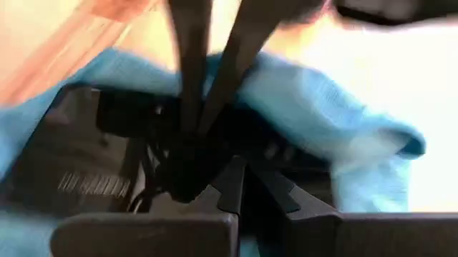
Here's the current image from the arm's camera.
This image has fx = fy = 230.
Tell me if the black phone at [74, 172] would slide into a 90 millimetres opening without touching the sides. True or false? True
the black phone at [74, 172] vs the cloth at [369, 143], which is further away the cloth
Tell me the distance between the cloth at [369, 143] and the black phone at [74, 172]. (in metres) I'd say 0.147 metres.
